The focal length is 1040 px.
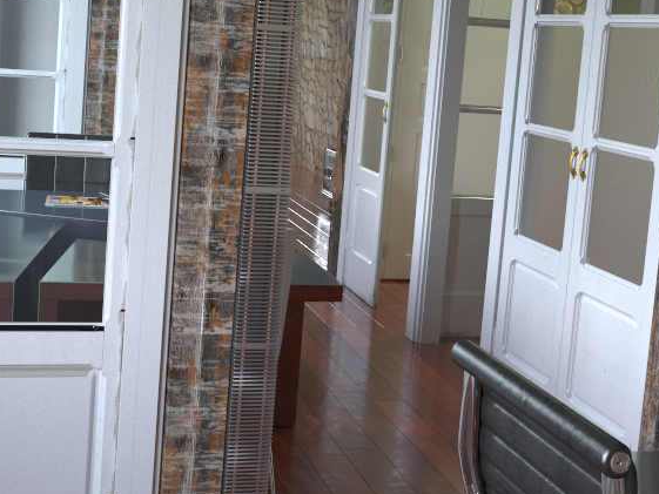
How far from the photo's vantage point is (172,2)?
7.94ft

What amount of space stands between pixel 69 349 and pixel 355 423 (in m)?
1.80

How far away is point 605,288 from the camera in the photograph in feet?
12.0

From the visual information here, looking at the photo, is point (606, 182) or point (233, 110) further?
point (606, 182)

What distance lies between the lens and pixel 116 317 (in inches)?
101

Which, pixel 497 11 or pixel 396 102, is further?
pixel 396 102

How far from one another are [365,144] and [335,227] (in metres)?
0.72

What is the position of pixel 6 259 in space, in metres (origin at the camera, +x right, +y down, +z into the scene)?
(-0.77, 0.03, 2.46)

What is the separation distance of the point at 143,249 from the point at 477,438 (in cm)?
113

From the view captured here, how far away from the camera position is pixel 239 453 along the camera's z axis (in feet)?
8.79

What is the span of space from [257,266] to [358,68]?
144 inches

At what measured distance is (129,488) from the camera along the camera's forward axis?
2.65 m

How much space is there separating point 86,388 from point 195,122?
0.71 m

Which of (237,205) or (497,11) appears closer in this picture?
(237,205)

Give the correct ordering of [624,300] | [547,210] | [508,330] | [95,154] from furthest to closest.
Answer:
[508,330], [547,210], [624,300], [95,154]

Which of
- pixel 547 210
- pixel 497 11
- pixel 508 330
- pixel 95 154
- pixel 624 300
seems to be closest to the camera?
pixel 95 154

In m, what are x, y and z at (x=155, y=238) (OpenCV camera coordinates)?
(-0.42, -0.02, 2.53)

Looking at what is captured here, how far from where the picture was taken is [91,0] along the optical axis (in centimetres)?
239

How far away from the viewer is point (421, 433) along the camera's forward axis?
4.09 meters

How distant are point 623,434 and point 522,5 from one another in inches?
67.0

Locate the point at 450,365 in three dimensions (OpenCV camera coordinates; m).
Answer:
(0.55, 0.54, 4.95)

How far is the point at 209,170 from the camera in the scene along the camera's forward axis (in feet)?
8.28

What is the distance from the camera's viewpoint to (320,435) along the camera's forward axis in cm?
396
